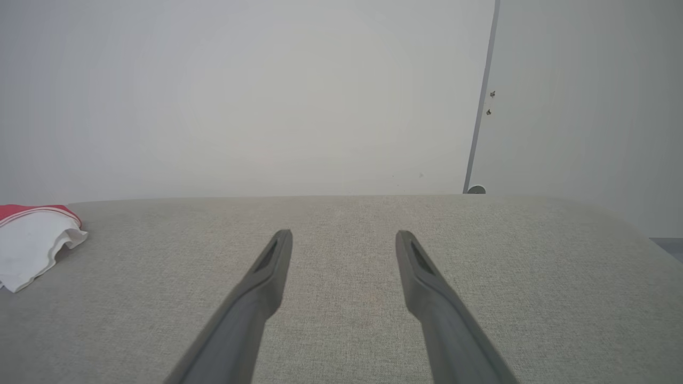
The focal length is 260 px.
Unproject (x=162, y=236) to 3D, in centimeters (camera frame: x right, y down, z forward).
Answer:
(-24.6, 6.2, 36.3)

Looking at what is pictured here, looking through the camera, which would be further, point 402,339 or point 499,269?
point 499,269

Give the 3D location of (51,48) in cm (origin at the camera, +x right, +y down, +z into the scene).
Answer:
(-66.5, -32.7, 56.9)

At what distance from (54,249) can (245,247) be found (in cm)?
24.9

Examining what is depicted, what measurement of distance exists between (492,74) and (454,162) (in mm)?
191

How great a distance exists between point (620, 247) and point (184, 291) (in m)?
0.485

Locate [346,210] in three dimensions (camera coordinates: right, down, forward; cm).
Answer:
(0.7, 3.0, 39.5)

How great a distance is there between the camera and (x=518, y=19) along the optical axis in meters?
0.488

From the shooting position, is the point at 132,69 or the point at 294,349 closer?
the point at 294,349

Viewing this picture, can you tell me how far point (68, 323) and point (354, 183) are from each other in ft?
1.707

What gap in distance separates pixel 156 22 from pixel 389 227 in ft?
2.050

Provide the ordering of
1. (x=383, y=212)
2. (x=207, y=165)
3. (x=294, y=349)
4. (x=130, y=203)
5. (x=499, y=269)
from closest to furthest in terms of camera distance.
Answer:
(x=294, y=349), (x=499, y=269), (x=383, y=212), (x=130, y=203), (x=207, y=165)

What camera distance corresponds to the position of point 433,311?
74mm

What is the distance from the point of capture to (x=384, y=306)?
24.0 cm

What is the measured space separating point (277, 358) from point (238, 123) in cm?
52.8

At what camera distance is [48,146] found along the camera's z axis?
681 millimetres

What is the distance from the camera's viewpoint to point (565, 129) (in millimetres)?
564

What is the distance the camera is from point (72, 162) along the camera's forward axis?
69.6 centimetres

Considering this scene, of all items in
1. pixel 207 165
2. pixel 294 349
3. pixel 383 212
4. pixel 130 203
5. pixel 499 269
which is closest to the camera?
pixel 294 349

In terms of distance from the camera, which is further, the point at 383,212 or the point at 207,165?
the point at 207,165

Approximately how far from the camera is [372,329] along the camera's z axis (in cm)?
22.2

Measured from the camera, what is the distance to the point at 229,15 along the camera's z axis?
0.519 meters

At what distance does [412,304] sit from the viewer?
0.275 feet
